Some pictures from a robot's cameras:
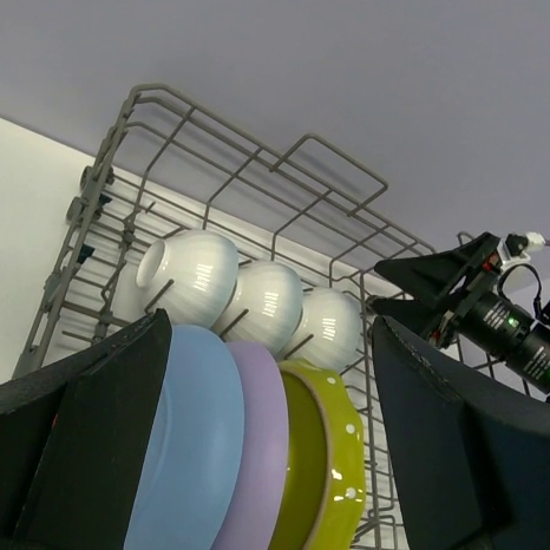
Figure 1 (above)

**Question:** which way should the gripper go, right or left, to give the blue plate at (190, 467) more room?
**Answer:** Right.

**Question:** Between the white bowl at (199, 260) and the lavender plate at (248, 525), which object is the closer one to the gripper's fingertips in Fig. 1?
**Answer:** The lavender plate.

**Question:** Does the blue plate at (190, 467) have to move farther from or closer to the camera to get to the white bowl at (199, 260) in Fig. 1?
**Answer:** Farther.

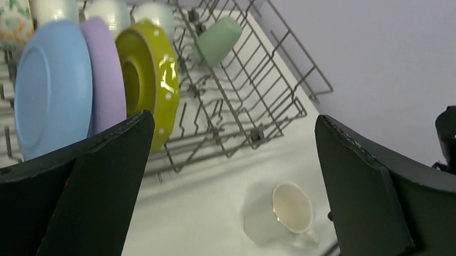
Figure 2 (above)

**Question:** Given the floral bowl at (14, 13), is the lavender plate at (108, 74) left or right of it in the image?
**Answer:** Right.

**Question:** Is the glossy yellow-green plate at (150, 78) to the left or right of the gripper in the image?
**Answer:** Left.

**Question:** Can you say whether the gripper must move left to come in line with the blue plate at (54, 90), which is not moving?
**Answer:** Yes.

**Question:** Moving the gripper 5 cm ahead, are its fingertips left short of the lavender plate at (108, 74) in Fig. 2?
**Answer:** Yes.

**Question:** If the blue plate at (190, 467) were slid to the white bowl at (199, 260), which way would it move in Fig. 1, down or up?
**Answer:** Up.

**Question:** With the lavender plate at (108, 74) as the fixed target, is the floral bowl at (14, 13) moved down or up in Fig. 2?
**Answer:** Down.

